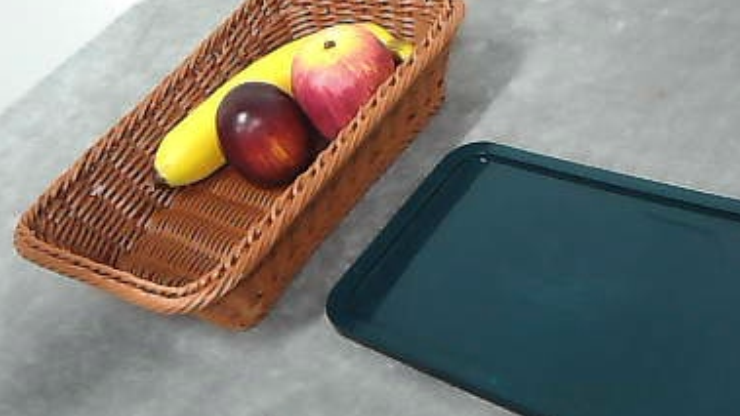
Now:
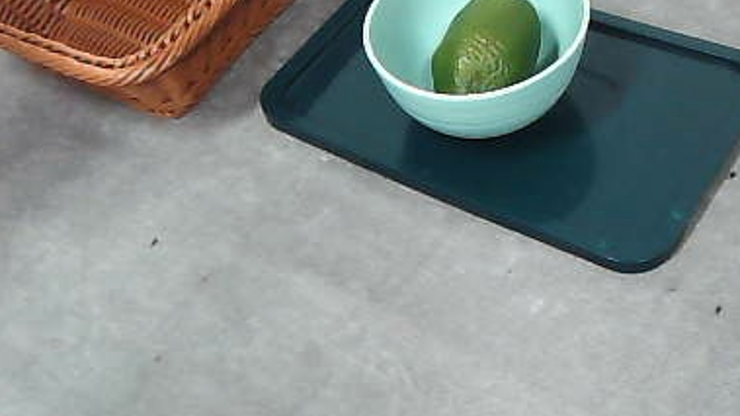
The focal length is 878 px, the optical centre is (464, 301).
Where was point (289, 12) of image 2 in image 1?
[358, 209]
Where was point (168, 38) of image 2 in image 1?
[229, 261]
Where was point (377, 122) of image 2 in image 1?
[443, 323]
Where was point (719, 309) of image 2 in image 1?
out of view
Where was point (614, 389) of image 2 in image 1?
out of view
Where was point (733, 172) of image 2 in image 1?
out of view
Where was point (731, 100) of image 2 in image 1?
out of view
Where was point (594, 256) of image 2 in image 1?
out of view
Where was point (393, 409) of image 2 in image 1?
out of view
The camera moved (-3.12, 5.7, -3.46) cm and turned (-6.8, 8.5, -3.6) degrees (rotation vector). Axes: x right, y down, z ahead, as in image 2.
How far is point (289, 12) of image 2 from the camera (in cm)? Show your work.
Match in image 1: (358, 209)
Lens distortion: small
Without the rotation = (358, 209) rotated by (6.8, -8.5, 3.6) degrees = (228, 86)
Disparity in y = 86 − 12 = 74 px
Pixels from centre = 86 − 301 = -215 px
Depth = (focal length × move down − pixels from centre × move ahead) ÷ disparity = (878 × 5.7 − (-215) × (-3.46)) ÷ 74 = (5004.6 − 743.9) ÷ 74 = 4260.7 ÷ 74 = 57.6 cm
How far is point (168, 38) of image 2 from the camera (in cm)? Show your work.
Match in image 1: (229, 261)
Lens distortion: small
Without the rotation = (229, 261) rotated by (6.8, -8.5, 3.6) degrees = (85, 130)
Disparity in y = 130 − 38 = 92 px
Pixels from centre = 130 − 301 = -171 px
Depth = (focal length × move down − pixels from centre × move ahead) ÷ disparity = (878 × 5.7 − (-171) × (-3.46)) ÷ 92 = (5004.6 − 591.66) ÷ 92 = 4412.94 ÷ 92 = 48.0 cm
